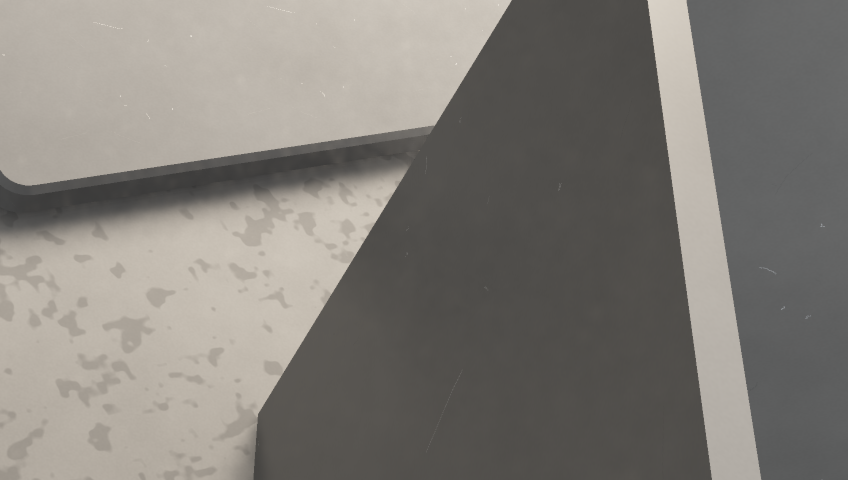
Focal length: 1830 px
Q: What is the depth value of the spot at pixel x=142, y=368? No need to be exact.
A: approx. 52 cm
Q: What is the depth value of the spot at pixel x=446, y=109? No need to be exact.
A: approx. 43 cm
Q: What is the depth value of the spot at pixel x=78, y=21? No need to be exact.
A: approx. 58 cm
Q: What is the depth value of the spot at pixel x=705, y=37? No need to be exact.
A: approx. 41 cm
